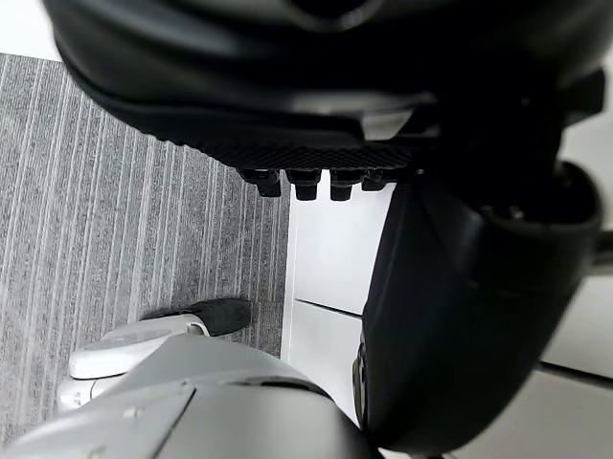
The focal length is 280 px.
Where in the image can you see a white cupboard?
(330, 268)

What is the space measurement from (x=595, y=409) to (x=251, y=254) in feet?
1.725

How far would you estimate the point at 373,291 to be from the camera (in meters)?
0.069

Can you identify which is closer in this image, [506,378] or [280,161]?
[506,378]

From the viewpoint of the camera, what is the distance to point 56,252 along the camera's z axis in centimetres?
48.6

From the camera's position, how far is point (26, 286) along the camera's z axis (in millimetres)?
467

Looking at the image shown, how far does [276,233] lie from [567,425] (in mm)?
518

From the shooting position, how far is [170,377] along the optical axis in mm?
71

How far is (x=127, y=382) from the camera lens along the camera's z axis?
0.073 meters

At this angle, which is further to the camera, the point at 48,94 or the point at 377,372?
the point at 48,94

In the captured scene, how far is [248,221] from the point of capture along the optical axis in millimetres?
574

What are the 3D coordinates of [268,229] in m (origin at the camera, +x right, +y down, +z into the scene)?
(-0.106, -0.031, 0.579)

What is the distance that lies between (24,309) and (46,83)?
15.97 inches

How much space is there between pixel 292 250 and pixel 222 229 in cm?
14.7

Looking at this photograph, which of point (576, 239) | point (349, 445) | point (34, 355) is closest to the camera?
point (576, 239)

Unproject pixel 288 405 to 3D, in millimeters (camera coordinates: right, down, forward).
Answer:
(-7, 36, 63)

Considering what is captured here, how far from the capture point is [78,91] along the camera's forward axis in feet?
1.717

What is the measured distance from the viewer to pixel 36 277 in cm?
47.3
